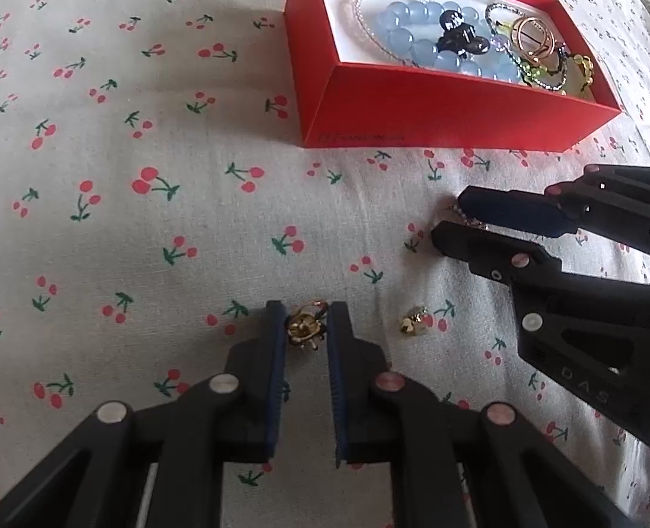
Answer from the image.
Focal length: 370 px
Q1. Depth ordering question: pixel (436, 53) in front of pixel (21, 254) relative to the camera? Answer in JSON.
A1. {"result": false}

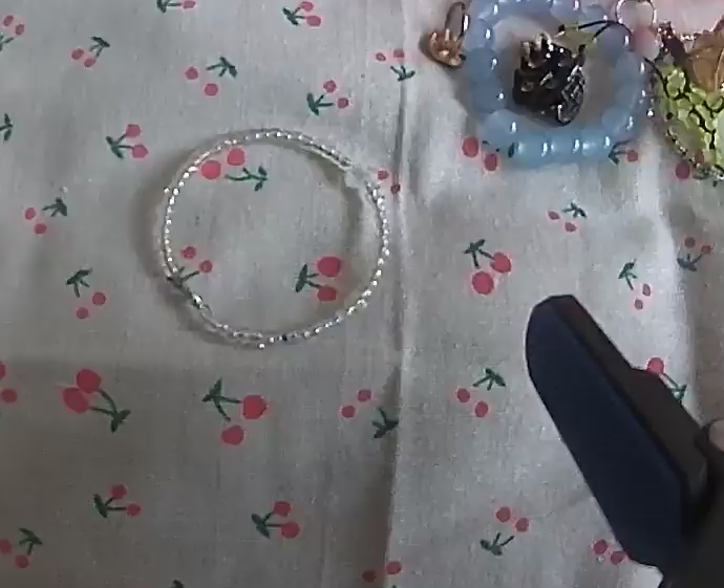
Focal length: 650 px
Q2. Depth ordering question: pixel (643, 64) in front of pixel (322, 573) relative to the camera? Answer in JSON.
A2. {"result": false}

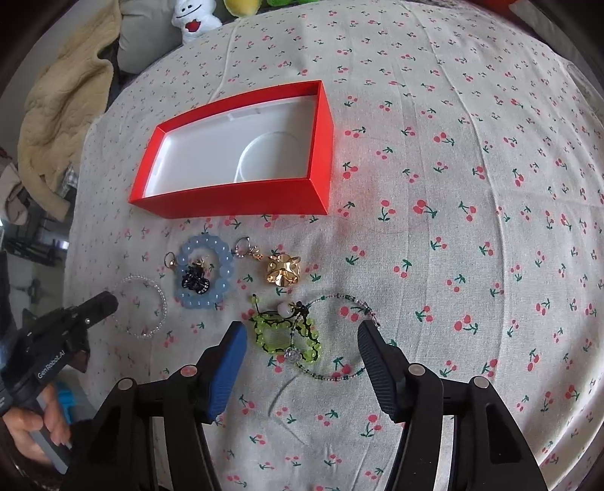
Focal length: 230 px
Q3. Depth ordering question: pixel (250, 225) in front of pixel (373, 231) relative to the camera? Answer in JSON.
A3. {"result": false}

